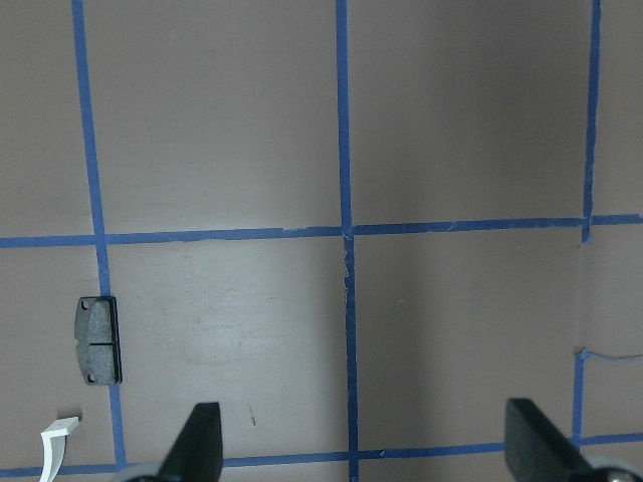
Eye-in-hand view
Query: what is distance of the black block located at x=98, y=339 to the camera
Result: 17.9 inches
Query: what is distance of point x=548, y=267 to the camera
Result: 18.7 inches
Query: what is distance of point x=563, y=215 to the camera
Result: 18.5 inches
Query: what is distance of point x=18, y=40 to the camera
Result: 16.7 inches
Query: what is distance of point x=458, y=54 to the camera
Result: 17.5 inches
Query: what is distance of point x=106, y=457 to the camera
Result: 19.0 inches
